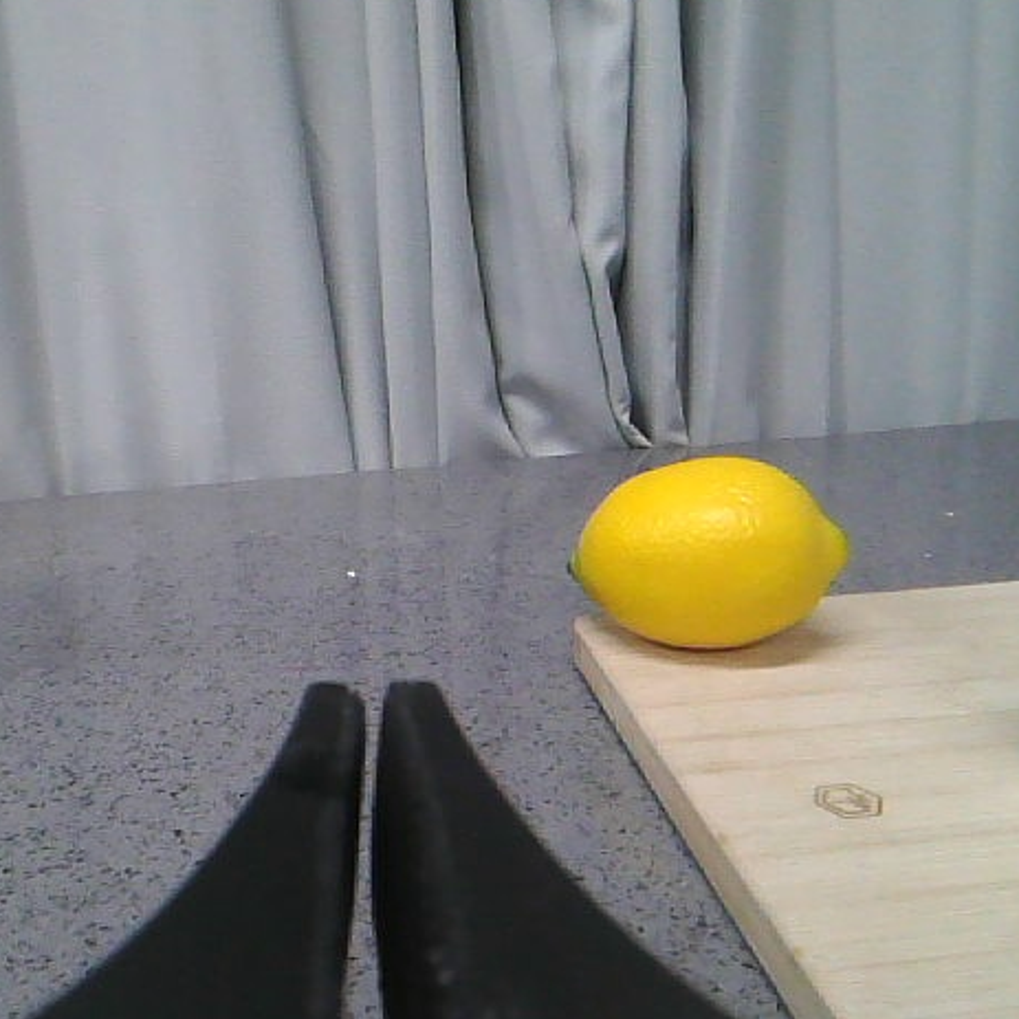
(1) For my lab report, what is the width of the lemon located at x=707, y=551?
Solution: Approx. 7.4 cm.
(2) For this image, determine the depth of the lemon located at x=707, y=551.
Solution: Approx. 35.6 cm.
